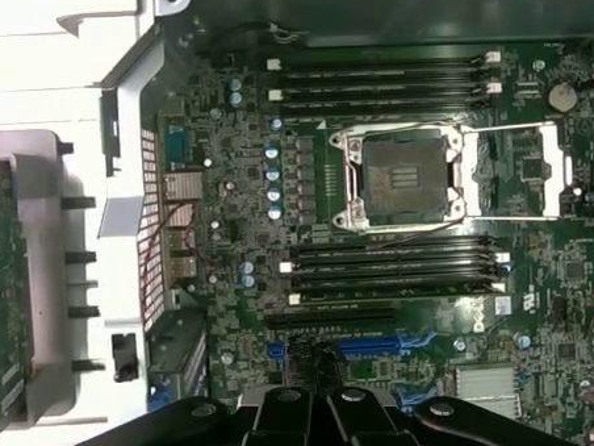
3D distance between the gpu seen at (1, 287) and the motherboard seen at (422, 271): 27.1 centimeters.
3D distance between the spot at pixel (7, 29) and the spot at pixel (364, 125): 26.4 centimeters.
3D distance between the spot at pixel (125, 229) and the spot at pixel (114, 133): 4.4 centimeters.
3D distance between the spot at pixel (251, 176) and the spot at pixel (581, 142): 23.3 centimeters.
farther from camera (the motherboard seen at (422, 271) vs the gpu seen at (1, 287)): The motherboard.
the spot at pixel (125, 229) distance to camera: 20.9 centimeters.
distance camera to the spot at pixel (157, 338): 29.1 centimeters.
